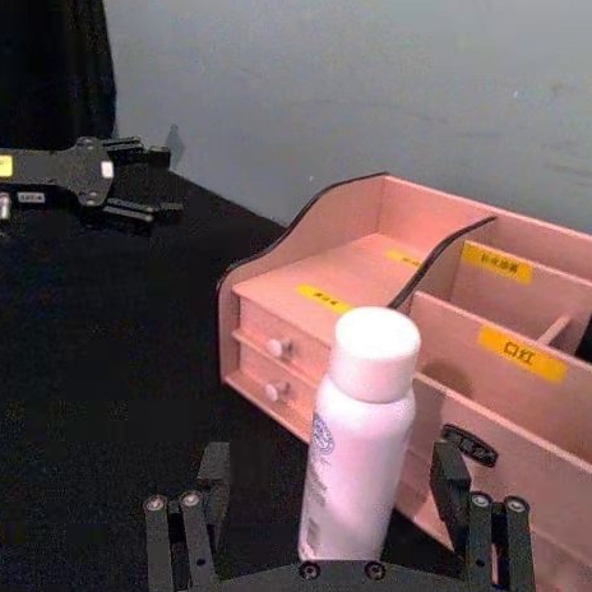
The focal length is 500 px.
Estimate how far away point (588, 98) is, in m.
0.385
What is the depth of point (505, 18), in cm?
41.1
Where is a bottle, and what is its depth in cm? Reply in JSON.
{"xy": [366, 406], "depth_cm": 20.6}
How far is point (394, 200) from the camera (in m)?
0.444
